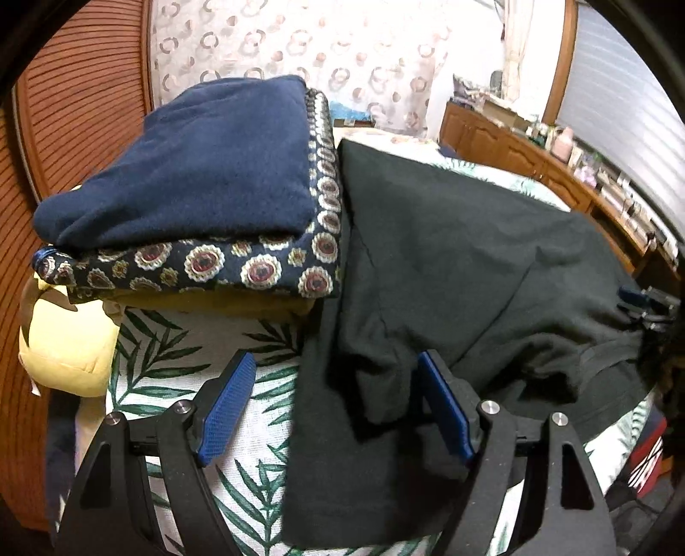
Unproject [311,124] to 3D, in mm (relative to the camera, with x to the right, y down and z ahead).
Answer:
(-21, -134, 187)

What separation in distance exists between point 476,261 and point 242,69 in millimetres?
1933

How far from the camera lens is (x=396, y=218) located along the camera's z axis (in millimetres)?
173

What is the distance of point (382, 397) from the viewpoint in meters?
0.098

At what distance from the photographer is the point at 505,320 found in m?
0.129

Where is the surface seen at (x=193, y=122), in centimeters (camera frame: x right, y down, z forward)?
(-10.0, -11.7, 14.0)

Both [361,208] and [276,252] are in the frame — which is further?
[361,208]

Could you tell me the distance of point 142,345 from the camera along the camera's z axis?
0.113 m

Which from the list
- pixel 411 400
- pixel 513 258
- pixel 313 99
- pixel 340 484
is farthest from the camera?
pixel 313 99

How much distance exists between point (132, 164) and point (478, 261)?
219 millimetres

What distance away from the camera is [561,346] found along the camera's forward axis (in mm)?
106

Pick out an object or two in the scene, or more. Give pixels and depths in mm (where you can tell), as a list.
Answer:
- rumpled sleeve [377,377]: 102 mm
- yellow plush [64,334]

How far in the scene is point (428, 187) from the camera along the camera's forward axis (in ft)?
0.681

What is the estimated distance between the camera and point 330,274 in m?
0.110

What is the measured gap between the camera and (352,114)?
1555 mm

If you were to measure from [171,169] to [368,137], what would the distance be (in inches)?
49.92

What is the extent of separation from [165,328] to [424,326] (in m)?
0.136

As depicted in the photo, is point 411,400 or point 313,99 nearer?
point 411,400
